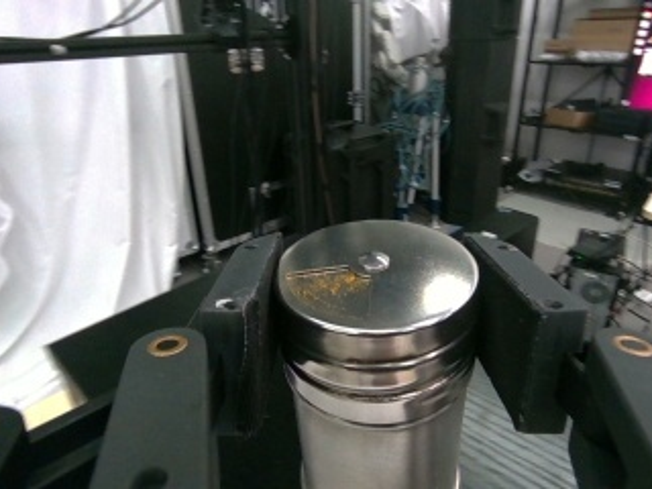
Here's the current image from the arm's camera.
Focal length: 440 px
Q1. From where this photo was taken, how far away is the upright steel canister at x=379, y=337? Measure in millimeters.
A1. 67mm

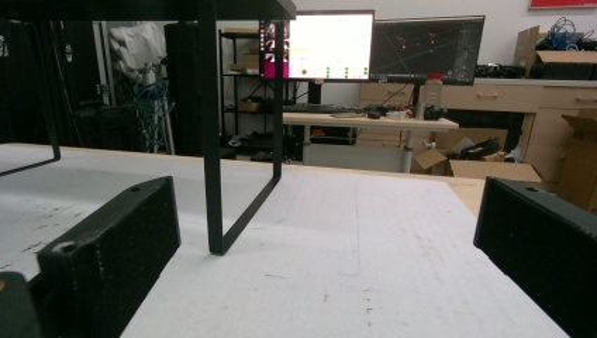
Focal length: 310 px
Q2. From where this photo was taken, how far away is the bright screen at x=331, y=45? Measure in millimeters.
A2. 1597mm

